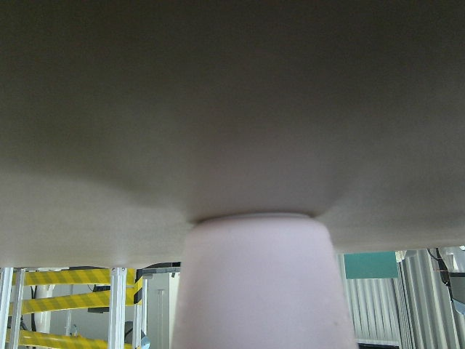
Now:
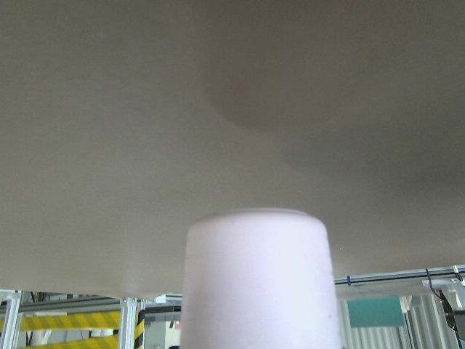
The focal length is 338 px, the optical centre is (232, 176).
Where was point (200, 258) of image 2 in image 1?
moved
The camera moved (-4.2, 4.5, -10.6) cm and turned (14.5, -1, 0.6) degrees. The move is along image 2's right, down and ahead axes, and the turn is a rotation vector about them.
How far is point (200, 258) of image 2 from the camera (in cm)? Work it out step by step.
Same point in image 1: it moved, so can't triangulate
Depth ~ 9.6 cm
